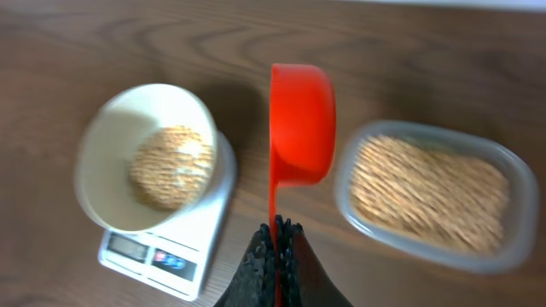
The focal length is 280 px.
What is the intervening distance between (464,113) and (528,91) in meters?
0.075

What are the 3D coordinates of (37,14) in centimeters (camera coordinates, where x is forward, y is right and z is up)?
(57.7, -49.0, 29.0)

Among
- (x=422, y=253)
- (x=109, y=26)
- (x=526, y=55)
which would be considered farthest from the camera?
(x=109, y=26)

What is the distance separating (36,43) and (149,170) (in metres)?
0.442

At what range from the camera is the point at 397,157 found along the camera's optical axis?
28.8 centimetres

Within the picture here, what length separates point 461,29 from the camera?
0.366 meters

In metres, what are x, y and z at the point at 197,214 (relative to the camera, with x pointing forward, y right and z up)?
(0.350, -0.092, -0.079)

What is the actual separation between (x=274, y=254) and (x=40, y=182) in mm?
532

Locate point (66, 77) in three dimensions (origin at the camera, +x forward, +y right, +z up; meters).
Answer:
(0.507, -0.377, 0.138)

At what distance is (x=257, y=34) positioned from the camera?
435 mm

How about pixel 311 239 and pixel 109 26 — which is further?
pixel 109 26

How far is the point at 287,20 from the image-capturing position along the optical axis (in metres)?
0.430

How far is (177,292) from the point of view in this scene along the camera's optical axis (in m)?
0.340

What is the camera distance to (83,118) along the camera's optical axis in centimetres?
46.9

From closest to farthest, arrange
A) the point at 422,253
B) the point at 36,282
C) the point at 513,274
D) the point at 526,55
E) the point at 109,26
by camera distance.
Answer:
the point at 422,253 < the point at 513,274 < the point at 526,55 < the point at 36,282 < the point at 109,26

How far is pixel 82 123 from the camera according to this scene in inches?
18.40

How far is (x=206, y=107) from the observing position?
16.51 inches

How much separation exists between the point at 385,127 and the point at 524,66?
0.218 metres

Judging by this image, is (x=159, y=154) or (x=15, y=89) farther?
(x=15, y=89)

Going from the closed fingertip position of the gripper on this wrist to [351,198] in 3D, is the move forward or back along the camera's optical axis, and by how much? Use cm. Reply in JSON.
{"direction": "forward", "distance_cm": 17.8}

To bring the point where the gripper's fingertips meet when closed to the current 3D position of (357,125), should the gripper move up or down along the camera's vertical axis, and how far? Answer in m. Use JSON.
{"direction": "up", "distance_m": 0.069}

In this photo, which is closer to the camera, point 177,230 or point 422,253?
point 422,253

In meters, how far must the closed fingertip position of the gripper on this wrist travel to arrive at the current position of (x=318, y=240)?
0.257

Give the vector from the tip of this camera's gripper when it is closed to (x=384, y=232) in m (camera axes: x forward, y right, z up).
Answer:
(0.162, 0.106, -0.040)

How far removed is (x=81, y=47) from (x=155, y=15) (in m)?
0.159

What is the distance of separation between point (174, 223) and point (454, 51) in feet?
1.406

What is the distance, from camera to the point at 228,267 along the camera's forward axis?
34.9 centimetres
